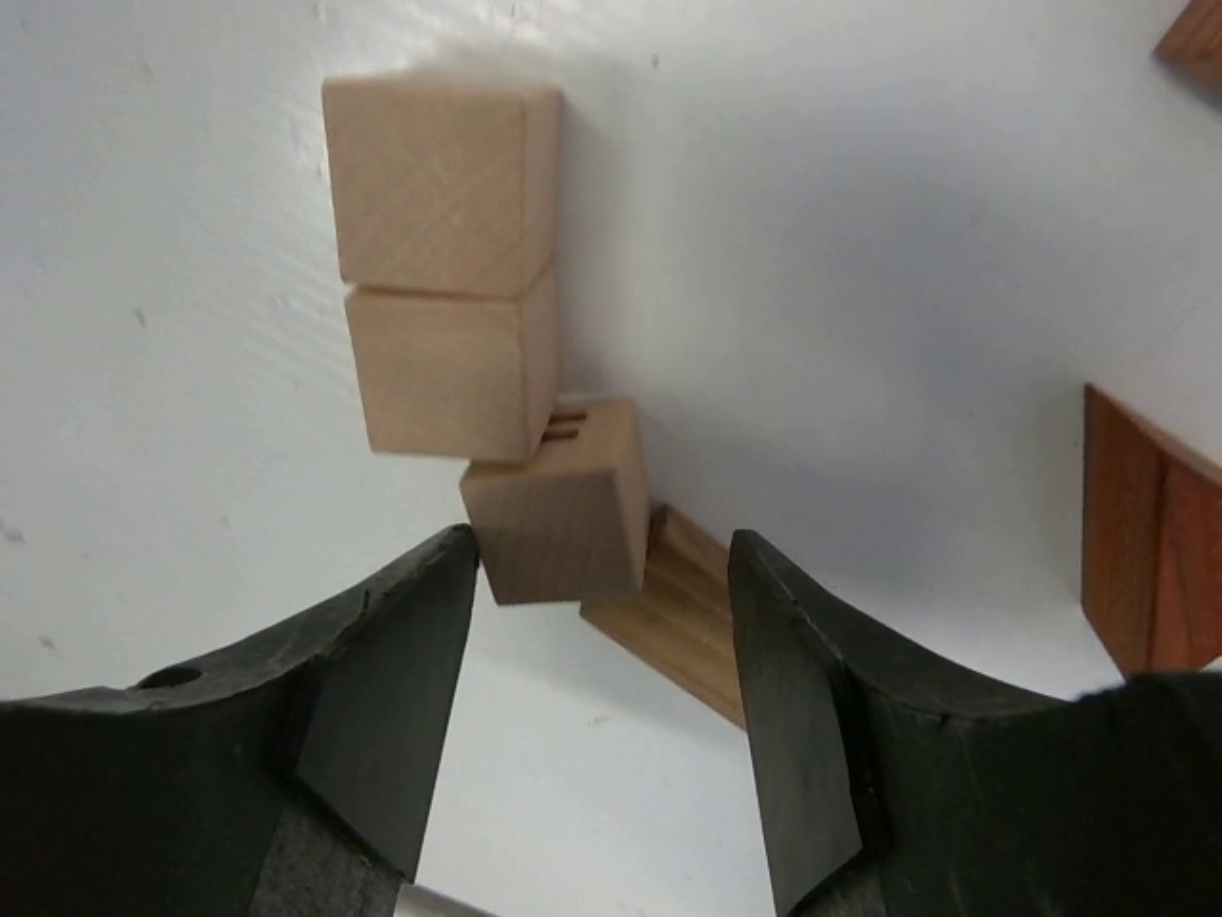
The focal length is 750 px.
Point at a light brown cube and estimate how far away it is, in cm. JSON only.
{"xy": [562, 520], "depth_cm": 13.9}
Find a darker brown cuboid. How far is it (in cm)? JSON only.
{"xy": [1152, 507], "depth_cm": 12.9}
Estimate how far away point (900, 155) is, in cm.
13.0
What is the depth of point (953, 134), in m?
0.13
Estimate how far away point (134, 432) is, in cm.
17.6
